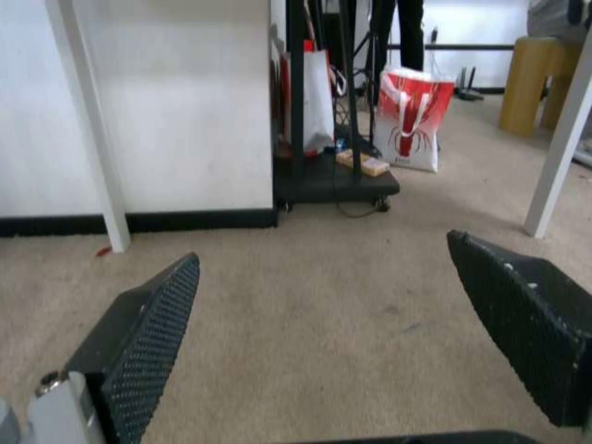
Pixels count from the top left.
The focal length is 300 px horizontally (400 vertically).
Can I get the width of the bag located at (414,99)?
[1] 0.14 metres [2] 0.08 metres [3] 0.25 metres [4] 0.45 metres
[3]
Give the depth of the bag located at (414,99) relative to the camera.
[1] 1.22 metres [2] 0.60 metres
[1]
